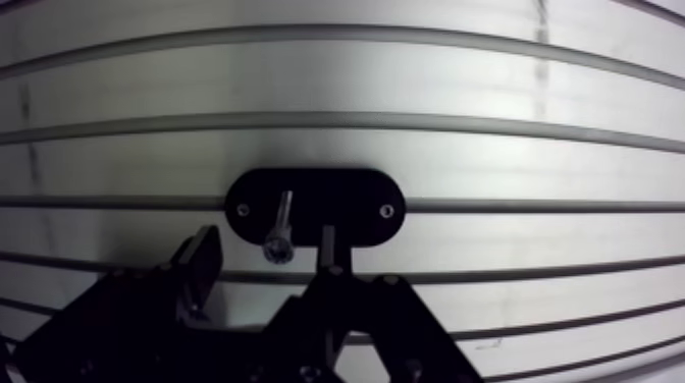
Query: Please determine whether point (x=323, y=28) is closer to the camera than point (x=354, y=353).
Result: yes
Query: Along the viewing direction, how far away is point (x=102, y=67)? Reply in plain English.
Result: Somewhere near 202 mm.
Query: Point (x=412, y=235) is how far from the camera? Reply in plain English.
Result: Its depth is about 238 mm.
